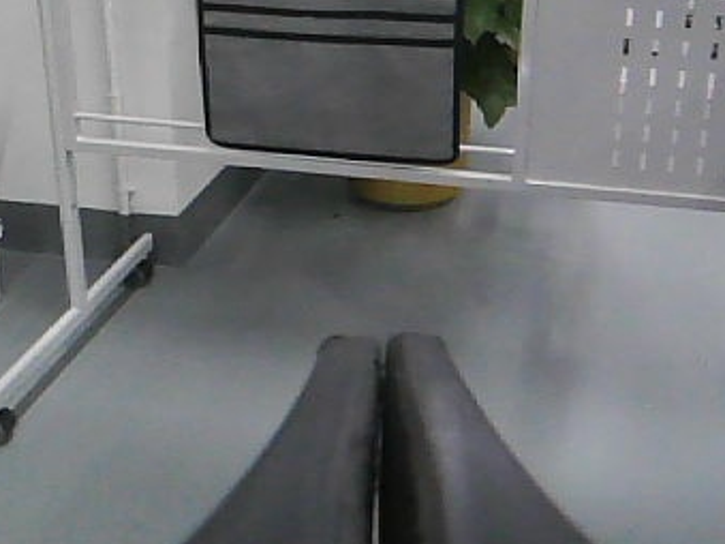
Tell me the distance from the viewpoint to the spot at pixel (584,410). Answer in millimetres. ~1759mm
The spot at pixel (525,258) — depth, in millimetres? ~2238mm
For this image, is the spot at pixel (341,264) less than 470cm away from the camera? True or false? true
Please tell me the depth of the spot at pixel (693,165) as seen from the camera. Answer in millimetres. ~1494mm
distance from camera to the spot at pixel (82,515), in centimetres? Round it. ~144cm
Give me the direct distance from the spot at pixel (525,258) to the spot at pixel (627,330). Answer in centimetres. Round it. ~33cm
